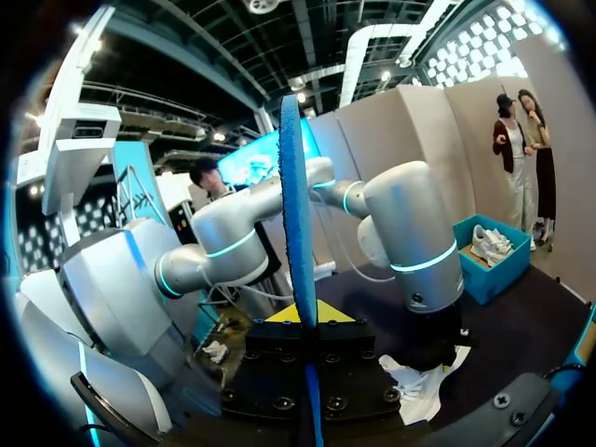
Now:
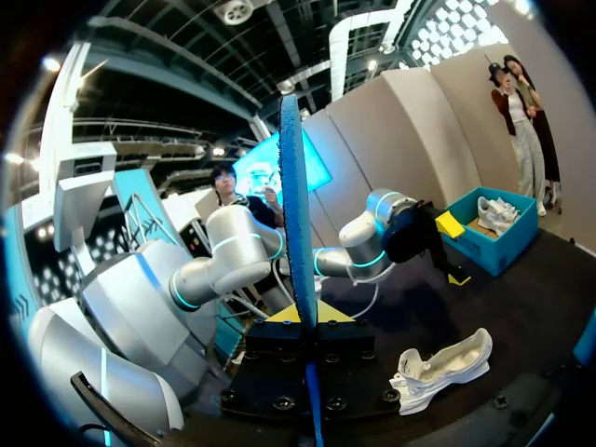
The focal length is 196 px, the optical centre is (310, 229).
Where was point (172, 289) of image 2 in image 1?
[158, 273]
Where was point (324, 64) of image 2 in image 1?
[338, 68]
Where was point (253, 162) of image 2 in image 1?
[254, 153]
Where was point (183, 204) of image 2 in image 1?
[176, 184]
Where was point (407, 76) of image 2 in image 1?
[421, 93]
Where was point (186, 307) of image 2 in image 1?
[170, 294]
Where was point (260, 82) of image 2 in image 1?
[272, 75]
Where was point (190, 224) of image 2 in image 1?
[180, 205]
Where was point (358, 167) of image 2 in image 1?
[357, 174]
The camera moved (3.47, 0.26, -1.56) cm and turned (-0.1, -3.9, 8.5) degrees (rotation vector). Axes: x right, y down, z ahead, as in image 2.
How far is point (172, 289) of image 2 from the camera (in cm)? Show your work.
Match in image 1: (158, 273)
Lens distortion: too large to triangulate
Depth: about 41.9 cm
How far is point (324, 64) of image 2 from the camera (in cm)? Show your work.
Match in image 1: (338, 68)
Lens distortion: too large to triangulate
Depth: about 367.1 cm
